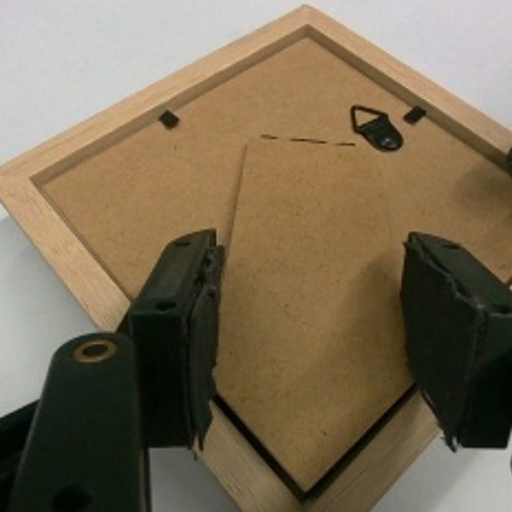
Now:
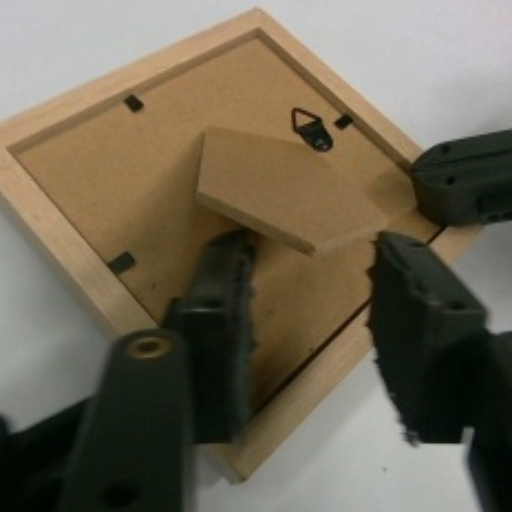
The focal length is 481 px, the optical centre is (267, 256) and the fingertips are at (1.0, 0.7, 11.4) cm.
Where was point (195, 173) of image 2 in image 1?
[235, 189]
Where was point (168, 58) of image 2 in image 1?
[206, 68]
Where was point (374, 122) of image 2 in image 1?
[452, 111]
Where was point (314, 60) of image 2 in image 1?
[372, 48]
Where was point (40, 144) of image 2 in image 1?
[67, 172]
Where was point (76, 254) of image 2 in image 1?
[95, 289]
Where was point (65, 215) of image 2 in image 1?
[87, 246]
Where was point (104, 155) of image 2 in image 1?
[135, 178]
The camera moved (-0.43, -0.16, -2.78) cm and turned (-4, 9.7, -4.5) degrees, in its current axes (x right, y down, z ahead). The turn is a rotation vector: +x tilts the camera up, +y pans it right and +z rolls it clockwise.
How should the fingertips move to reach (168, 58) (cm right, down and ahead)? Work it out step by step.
In image 1: (206, 68)
Lens distortion: small
Corrected for the turn = (206, 68) rotated by (4, -9.7, 4.5) degrees = (135, 13)
Shift in y = 13 − 58 = -45 px
Pixels from centre = 13 − 256 = -243 px
Depth = (focal length × move down − pixels from centre × move ahead) ÷ shift = (481 × (-0.16) − (-243) × (-2.78)) ÷ (-45) = (-76.96 − 675.54) ÷ (-45) = -752.5 ÷ (-45) = 16.7 cm
Right of the camera = (x − centre x) × depth ÷ focal length = (168 − 267) × 16.7 ÷ 481 = -3.4 cm
Down from the camera = (y − centre y) × depth ÷ focal length = (58 − 256) × 16.7 ÷ 481 = -6.9 cm
Offset = (right, down, depth) − fingertips = (-3.4, -6.9, 16.7) − (1.0, 0.7, 11.4) = (-4.4, -7.6, 5.3) cm
Is that point where the fingertips would close? no
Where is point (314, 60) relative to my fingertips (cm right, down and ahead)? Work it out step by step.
In image 1: (372, 48)
Lens distortion: small
Corrected for the turn = (372, 48) rotated by (4, -9.7, 4.5) degrees = (308, 19)
Shift in y = 19 − 60 = -41 px
Pixels from centre = 19 − 256 = -237 px
Depth = (focal length × move down − pixels from centre × move ahead) ÷ shift = (481 × (-0.16) − (-237) × (-2.78)) ÷ (-41) = (-76.96 − 658.86) ÷ (-41) = -735.82 ÷ (-41) = 17.9 cm
Right of the camera = (x − centre x) × depth ÷ focal length = (314 − 267) × 17.9 ÷ 481 = 1.7 cm
Down from the camera = (y − centre y) × depth ÷ focal length = (60 − 256) × 17.9 ÷ 481 = -7.3 cm
Offset = (right, down, depth) − fingertips = (1.7, -7.3, 17.9) − (1.0, 0.7, 11.4) = (0.7, -8.0, 6.5) cm
Is that point where the fingertips would close? no
